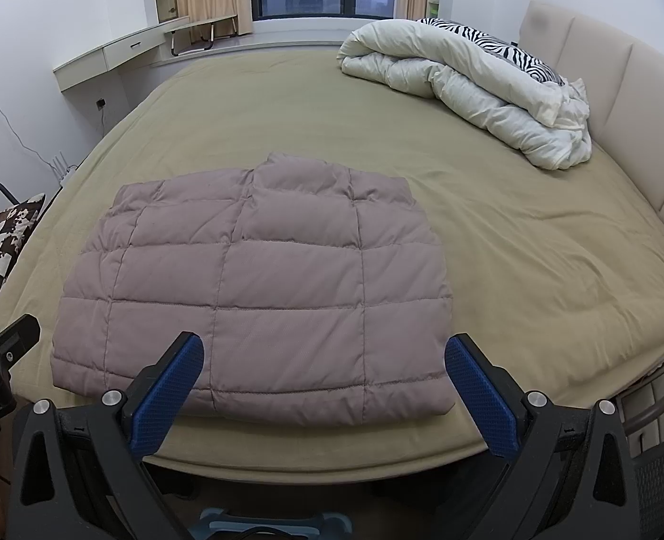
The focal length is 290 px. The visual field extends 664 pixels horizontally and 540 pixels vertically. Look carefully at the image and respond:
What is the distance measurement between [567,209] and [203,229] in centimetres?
71.0

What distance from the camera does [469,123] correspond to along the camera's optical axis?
72.5 cm

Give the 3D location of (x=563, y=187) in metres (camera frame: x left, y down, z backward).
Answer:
(-0.591, -0.202, -0.555)

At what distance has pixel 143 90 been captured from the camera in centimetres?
183.9

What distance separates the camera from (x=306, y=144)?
59.1cm

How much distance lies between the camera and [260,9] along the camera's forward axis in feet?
6.661

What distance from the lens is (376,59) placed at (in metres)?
0.846

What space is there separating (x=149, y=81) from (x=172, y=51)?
336 mm

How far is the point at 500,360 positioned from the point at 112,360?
1.372 feet

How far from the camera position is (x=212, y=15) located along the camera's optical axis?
188.9cm

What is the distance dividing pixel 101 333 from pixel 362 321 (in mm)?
267

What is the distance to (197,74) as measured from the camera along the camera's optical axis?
1.017 m

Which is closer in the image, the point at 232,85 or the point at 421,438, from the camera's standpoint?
the point at 421,438

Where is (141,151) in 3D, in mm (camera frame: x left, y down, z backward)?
(489, -296, -589)

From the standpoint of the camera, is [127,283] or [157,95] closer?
[127,283]

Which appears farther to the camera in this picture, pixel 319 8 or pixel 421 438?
pixel 319 8

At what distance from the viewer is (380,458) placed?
0.765 feet
